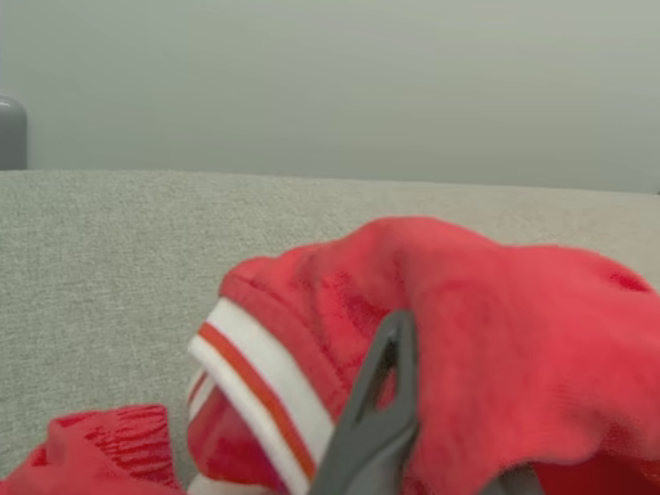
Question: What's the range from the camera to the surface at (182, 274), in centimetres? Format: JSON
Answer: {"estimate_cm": 27.7}

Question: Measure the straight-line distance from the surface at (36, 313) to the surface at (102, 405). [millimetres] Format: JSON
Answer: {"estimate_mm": 52}

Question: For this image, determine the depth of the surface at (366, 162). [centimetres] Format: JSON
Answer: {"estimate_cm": 75.8}

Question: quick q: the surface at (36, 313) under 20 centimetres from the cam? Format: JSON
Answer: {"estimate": false}

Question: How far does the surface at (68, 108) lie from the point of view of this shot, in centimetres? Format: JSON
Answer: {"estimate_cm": 59.4}

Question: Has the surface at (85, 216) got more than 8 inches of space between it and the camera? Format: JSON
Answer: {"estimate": true}

